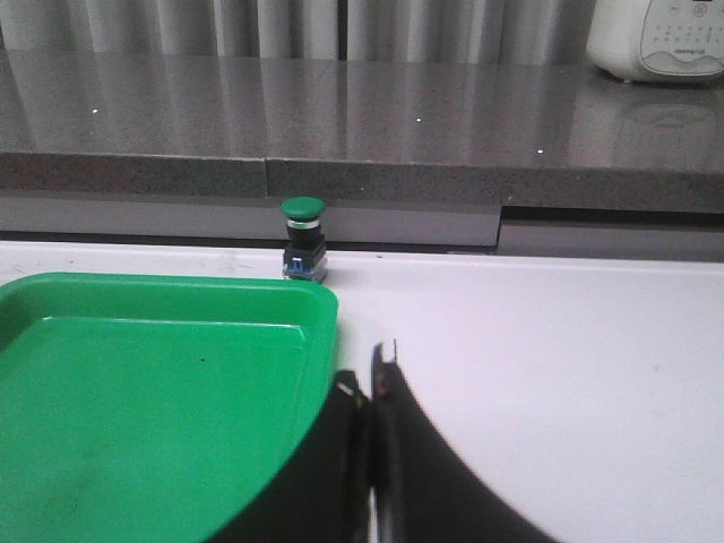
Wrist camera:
Tell me how much farther the gripper must advance to line up with the green button at (303, 238). (in inches) -> 13.7 inches.
is the gripper right of the green button at (303, 238)
Yes or no? -> Yes.
